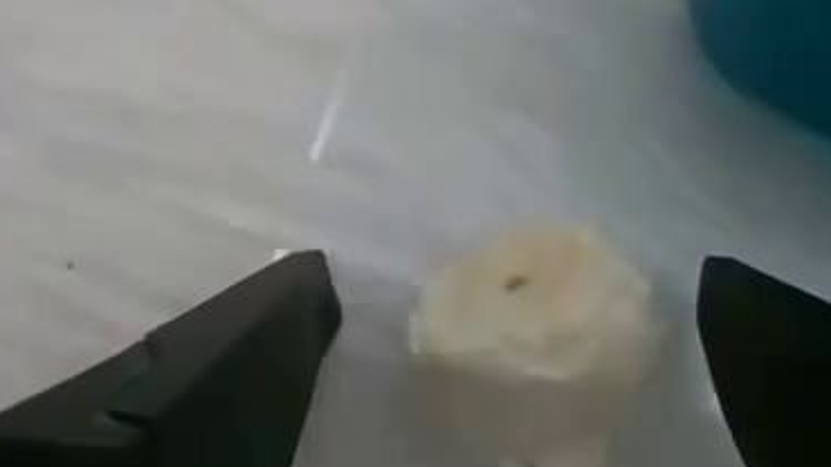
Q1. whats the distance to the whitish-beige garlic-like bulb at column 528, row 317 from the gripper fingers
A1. 1.5 cm

